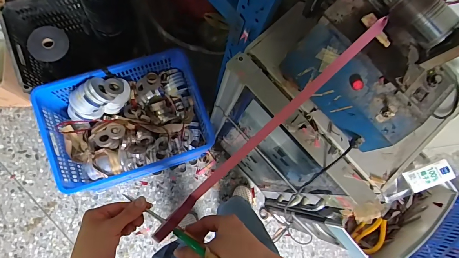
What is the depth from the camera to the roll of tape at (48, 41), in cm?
109.1
